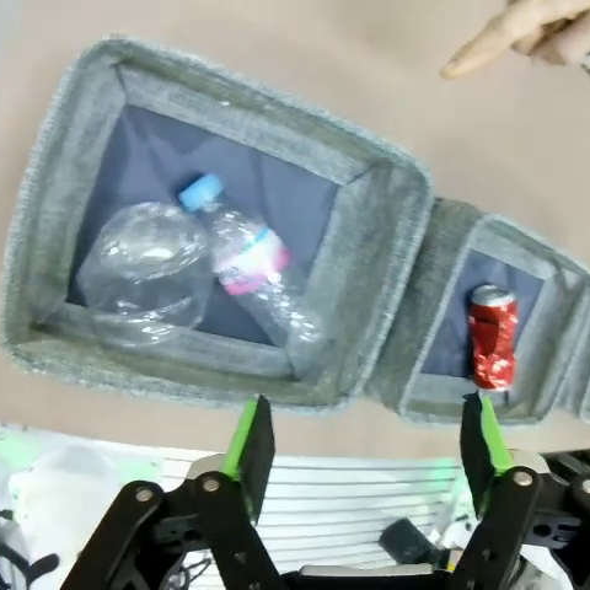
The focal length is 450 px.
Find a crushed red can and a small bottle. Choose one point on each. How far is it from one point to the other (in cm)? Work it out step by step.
Crushed red can: at (493, 318), depth ≈ 48.9 cm
Small bottle: at (253, 269), depth ≈ 32.8 cm
Difference across the image ≈ 24.4 cm
Depth difference = 48.9 - 32.8 = 16.1 cm
Total distance = √(difference across the image² + depth difference²) = √(24.4² + 16.1²) = 29.2 cm
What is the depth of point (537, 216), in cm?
54.0
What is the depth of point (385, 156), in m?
0.342
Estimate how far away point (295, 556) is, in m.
0.703
